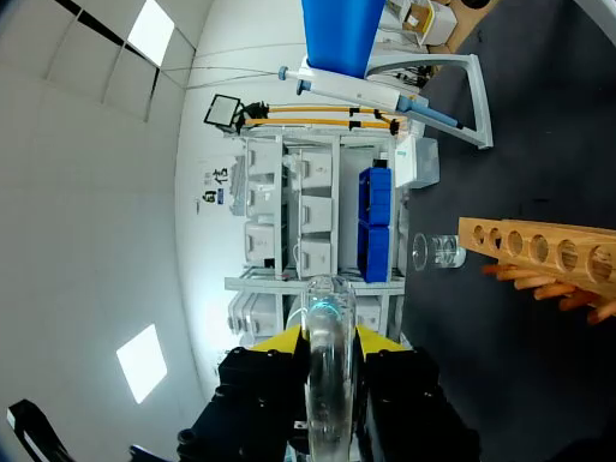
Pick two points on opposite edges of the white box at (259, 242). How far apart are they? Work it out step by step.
Physical span ≈ 28.2 cm
Endpoints: (259, 223), (259, 261)
Span in pixels = 261 − 223 = 38 px
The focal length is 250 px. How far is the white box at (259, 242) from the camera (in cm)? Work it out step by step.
Distance from the camera = focal length × physical span / span in pixels = 250 × 28.2 / 38 = 185.5 cm
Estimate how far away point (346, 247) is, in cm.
241.4
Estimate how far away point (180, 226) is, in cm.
239.6
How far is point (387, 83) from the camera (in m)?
2.207
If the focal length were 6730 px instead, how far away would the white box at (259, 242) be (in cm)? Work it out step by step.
Distance from the camera = focal length × physical span / span in pixels = 6730 × 28.2 / 38 = 4994.4 cm
